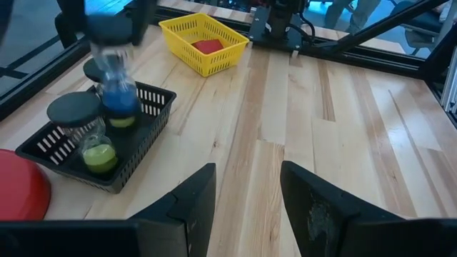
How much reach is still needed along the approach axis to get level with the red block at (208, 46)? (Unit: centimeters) 40.8
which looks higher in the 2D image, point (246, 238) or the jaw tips the jaw tips
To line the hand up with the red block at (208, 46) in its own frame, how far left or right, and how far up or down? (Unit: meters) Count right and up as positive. [-0.055, 0.056]
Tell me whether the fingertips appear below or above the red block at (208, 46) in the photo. below
